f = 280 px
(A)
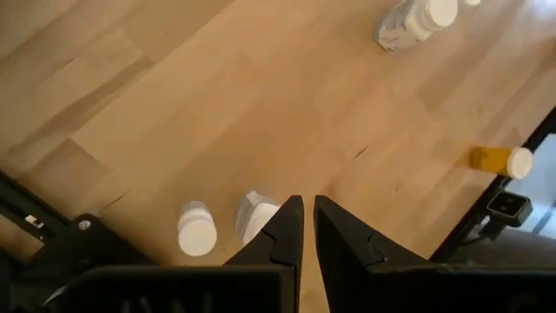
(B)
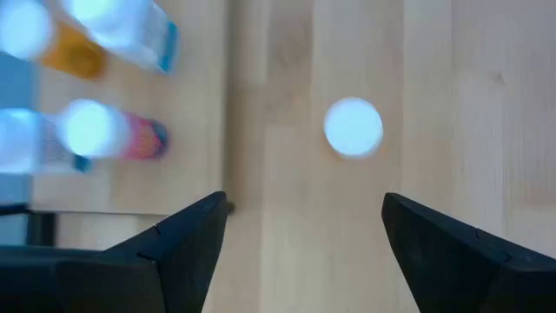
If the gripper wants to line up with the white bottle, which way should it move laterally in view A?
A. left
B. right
B.
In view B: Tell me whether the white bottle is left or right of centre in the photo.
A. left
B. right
A.
